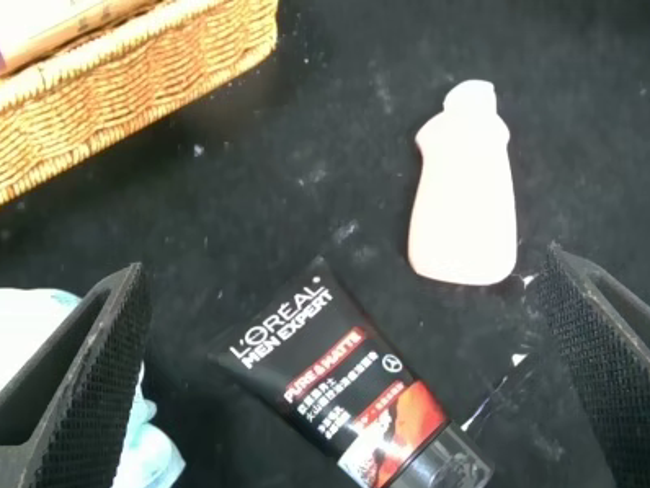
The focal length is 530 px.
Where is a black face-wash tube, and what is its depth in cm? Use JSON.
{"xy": [309, 358], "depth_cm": 23.7}
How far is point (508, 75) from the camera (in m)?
0.33
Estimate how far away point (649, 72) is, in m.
0.35
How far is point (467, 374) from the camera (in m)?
0.27
